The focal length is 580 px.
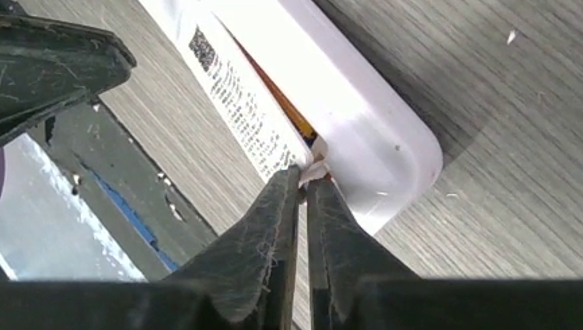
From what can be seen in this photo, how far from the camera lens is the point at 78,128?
12.84 inches

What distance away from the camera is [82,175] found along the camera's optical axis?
1.155ft

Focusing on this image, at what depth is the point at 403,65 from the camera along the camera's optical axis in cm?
14.7

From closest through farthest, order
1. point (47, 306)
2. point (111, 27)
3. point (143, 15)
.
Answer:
point (47, 306) < point (143, 15) < point (111, 27)

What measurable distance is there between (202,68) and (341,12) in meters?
0.04

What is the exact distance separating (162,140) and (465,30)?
0.17m

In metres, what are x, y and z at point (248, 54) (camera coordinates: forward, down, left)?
(0.155, -0.030, 0.011)

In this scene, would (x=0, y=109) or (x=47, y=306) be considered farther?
(x=0, y=109)

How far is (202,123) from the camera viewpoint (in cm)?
23.3

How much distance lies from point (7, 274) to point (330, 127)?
0.69 metres

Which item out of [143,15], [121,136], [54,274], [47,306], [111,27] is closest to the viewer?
[47,306]

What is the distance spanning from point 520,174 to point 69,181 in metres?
0.31

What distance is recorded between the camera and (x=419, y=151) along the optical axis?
0.446 feet

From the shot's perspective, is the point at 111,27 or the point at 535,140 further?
the point at 111,27

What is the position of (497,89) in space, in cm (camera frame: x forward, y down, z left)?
(13.1, -1.7, -4.7)

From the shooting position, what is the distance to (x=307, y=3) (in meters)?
0.15

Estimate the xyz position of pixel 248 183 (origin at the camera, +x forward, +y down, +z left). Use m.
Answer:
(0.231, 0.007, 0.017)

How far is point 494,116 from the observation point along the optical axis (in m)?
0.14

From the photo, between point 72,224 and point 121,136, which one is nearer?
point 121,136

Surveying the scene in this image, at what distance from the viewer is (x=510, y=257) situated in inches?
6.04

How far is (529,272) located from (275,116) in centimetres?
7.7

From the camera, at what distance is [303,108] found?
147 millimetres
